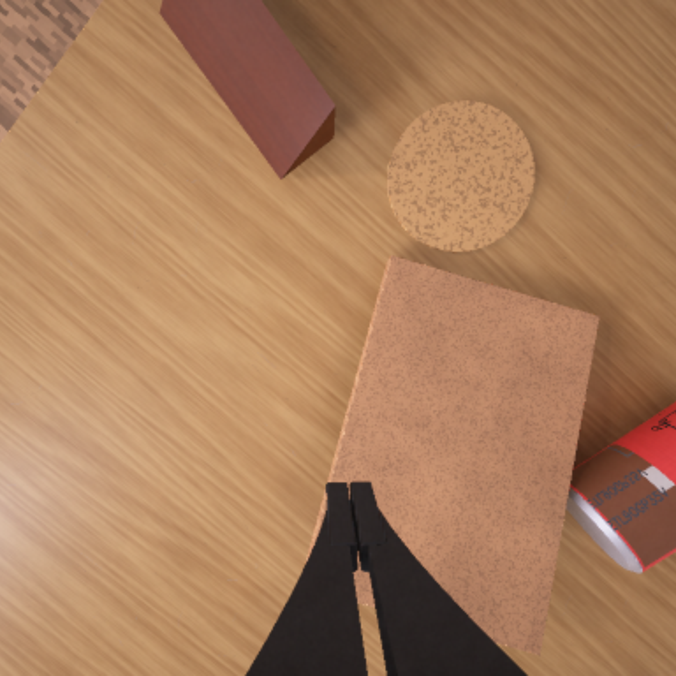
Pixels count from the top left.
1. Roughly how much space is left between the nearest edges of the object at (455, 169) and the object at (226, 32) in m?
0.04
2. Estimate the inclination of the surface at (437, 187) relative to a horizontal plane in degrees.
0
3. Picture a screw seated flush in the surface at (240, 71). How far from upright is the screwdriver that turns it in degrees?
44
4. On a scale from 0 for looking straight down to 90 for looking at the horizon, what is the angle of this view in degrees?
6
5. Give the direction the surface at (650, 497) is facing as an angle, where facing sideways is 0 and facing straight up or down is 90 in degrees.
54
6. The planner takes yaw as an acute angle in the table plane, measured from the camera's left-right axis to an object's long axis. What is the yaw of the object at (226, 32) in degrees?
54
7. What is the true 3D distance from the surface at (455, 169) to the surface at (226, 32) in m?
0.18
